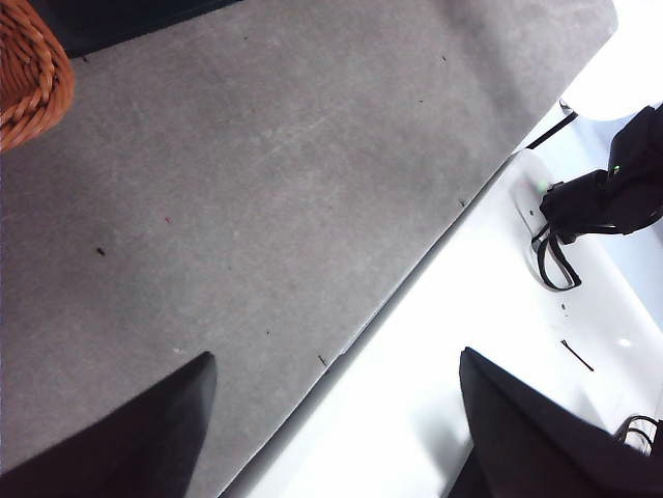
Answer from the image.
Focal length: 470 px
Query: Teleop check: in the wrist view, should I jog up or down to line up with the wicker basket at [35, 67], and how far? Round it. Tell me briefly.
Result: 7 centimeters up in the tool frame.
Query: From the wrist camera, does the wicker basket show up left or right of the gripper? Tell me briefly.
Result: My answer: left.
Query: How far forward along the gripper's axis does the wicker basket sit relative to the gripper's fingertips? Round it. Tell me briefly.
Result: It's 13 centimeters.
